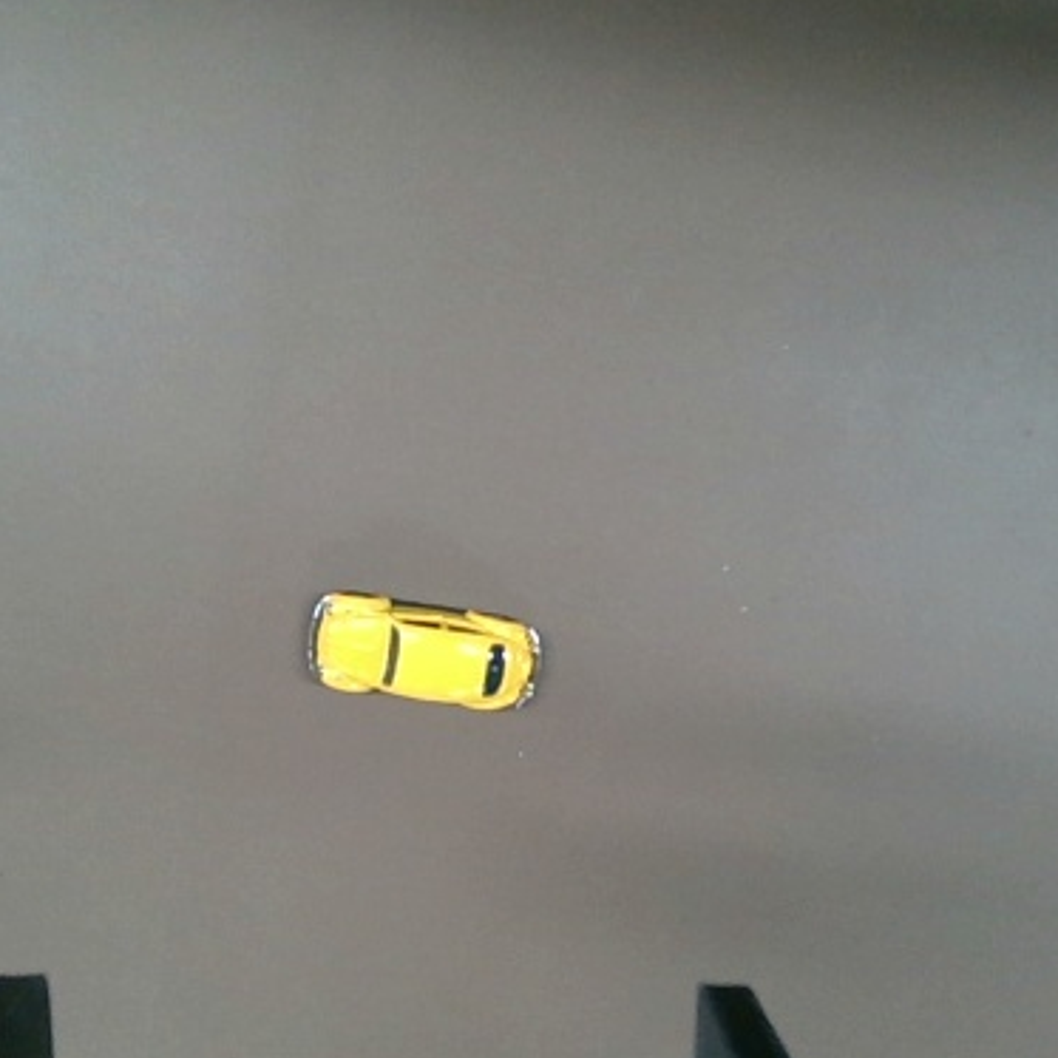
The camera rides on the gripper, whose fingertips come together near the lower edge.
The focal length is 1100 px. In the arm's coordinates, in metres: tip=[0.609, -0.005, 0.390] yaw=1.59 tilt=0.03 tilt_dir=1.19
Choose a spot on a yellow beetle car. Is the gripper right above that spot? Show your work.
Yellow beetle car: at (375, 645)
Spot straight below the gripper: (407, 640)
Offset right in the image ~ -0.015 m
Offset up in the image ~ -0.003 m
Image right, in the arm's axes = (cos(yaw), sin(yaw)) = (cos(1.59), sin(1.59)) = (-0.019, 1.000)
Image up, in the arm's axes = (-sin(yaw), cos(yaw)) = (-1.000, -0.019)
Move = offset right * image right + offset up * image up = -0.015 * (-0.019, 1.000) + (-0.003) * (-1.000, -0.019) = (0.003, -0.015) m
New position = tip + move = (0.609, -0.005) + (0.003, -0.015) = (0.612, -0.020) m
Distance to move = sqrt(0.003**2 + (-0.015)**2) = 0.015 m
Lined up (within 0.02 m)? 0.015 < 0.02, so yes
